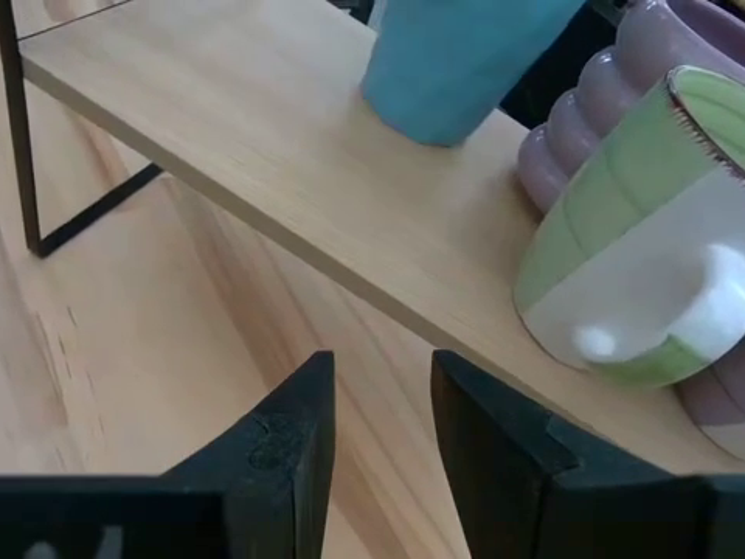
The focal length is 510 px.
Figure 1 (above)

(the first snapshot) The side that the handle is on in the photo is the right.
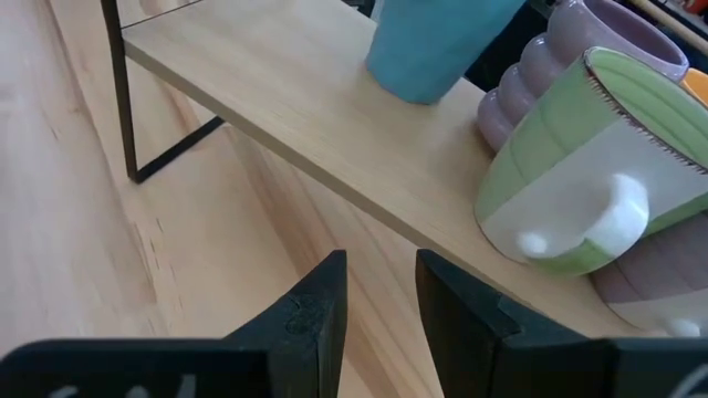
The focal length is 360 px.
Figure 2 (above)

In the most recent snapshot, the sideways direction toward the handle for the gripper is right.
